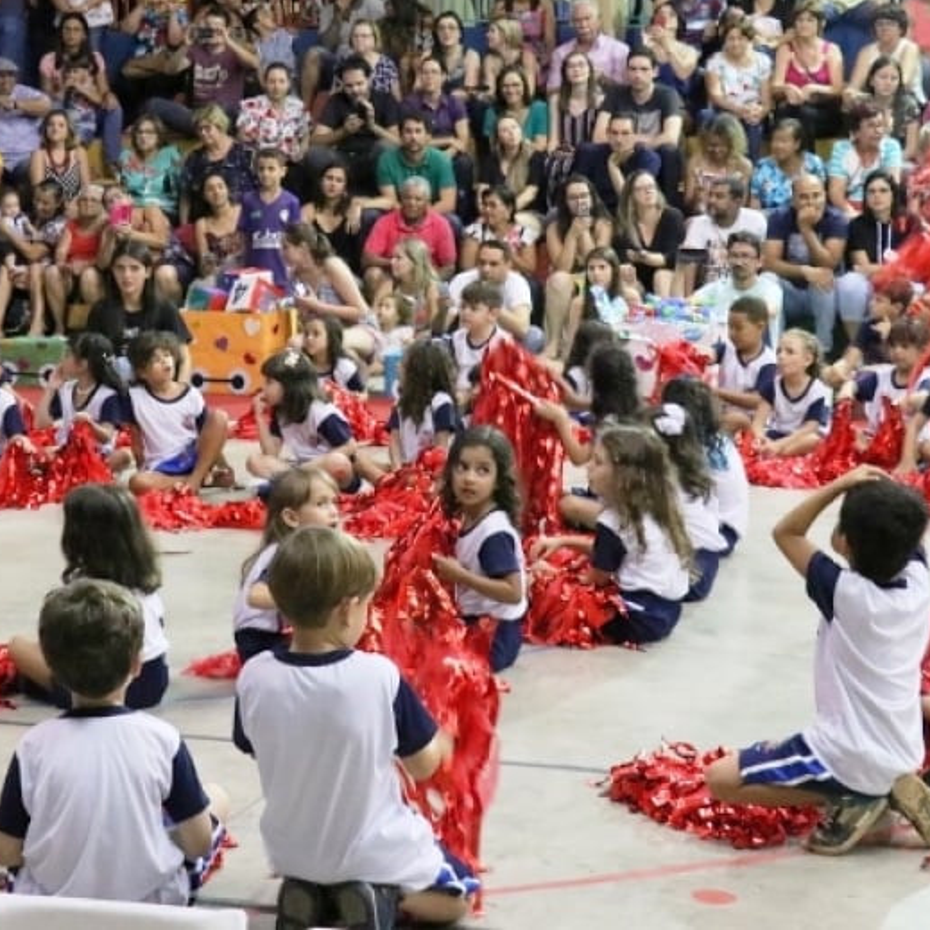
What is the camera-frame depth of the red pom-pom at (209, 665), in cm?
730.5
